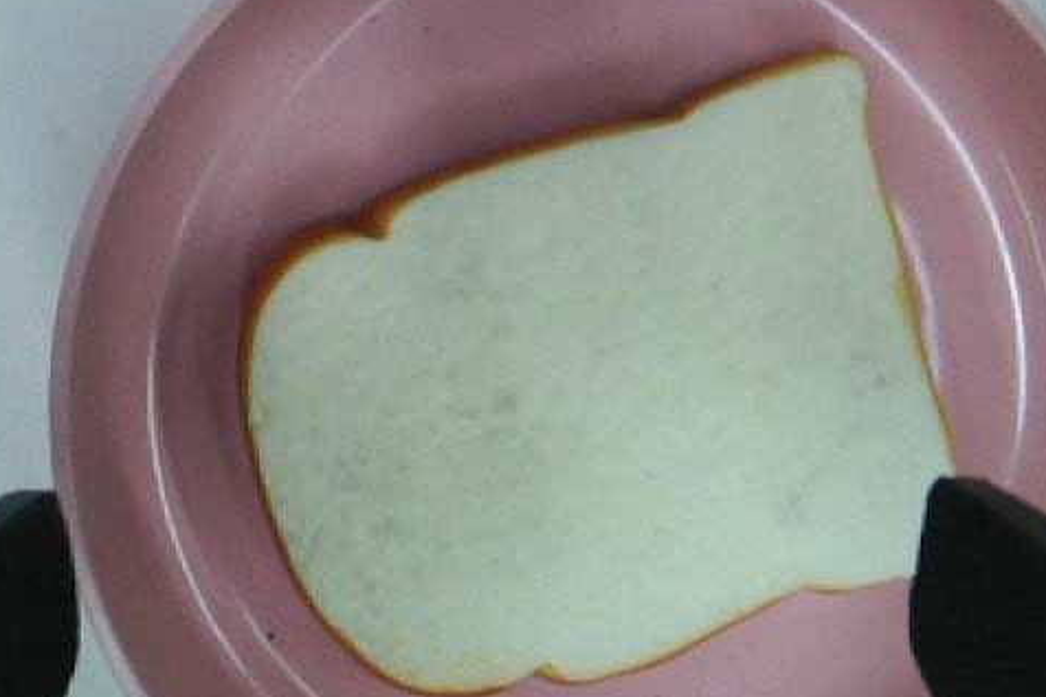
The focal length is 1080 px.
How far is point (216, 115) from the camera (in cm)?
19.8
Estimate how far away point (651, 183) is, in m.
0.200
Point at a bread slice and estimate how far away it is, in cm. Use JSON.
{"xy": [609, 403], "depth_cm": 20.1}
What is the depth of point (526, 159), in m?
0.197
